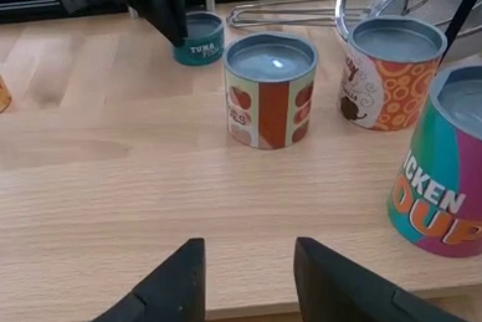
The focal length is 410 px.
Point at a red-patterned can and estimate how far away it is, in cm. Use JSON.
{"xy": [396, 46], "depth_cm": 28.7}
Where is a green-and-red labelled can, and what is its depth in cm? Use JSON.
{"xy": [272, 59], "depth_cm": 28.8}
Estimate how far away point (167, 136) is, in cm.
31.5
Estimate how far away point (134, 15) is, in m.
0.557
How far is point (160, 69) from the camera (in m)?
0.464
